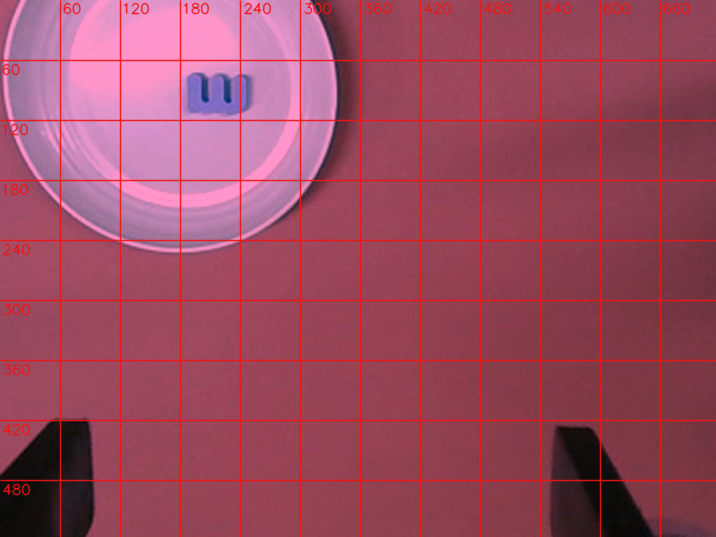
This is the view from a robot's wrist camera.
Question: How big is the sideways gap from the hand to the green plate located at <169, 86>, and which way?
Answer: left: 11.6 centimetres

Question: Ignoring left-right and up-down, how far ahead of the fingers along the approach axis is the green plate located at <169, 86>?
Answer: 32.9 centimetres

